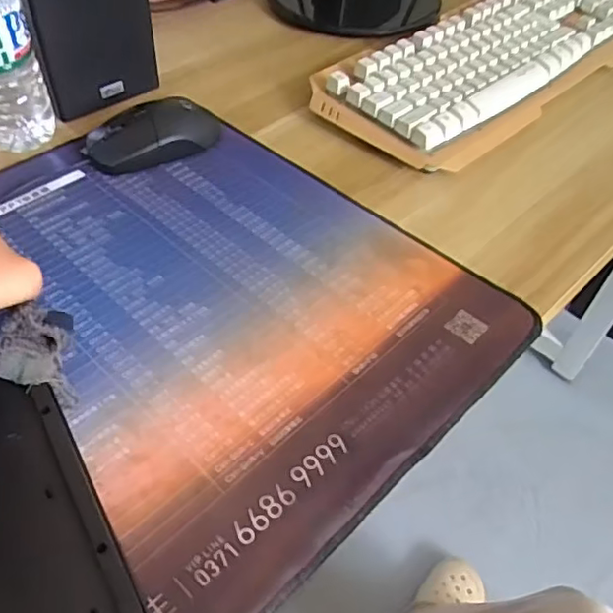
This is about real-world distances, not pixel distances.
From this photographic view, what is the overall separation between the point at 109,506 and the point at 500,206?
1.215ft

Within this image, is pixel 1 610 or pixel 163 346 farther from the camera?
pixel 163 346

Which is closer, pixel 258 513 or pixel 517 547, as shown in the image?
pixel 258 513

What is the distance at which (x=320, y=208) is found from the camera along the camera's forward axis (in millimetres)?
479

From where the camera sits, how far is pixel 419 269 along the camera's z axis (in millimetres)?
440

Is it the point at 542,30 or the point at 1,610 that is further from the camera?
the point at 542,30

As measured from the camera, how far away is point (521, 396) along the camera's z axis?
1.292m

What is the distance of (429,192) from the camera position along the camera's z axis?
0.498 metres

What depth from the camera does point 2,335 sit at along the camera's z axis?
1.043ft

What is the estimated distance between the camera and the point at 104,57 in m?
0.541

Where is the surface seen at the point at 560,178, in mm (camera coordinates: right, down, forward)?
(216, -108, 525)

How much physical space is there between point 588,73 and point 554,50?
0.147 feet

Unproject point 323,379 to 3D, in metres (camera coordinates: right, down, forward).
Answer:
(0.010, 0.045, 0.367)

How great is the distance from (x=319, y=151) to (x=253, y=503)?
1.074ft

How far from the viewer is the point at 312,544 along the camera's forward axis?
29.7cm

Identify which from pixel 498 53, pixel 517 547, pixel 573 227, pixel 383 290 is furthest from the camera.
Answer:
pixel 517 547

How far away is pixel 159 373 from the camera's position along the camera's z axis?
36.4 centimetres

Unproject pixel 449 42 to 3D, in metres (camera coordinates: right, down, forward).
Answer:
(0.142, -0.263, 0.621)

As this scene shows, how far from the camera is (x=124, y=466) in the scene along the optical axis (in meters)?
0.320

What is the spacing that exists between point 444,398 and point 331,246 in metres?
0.147

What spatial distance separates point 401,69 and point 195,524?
45.4cm

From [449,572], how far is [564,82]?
2.411 feet

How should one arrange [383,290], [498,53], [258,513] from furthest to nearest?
1. [498,53]
2. [383,290]
3. [258,513]
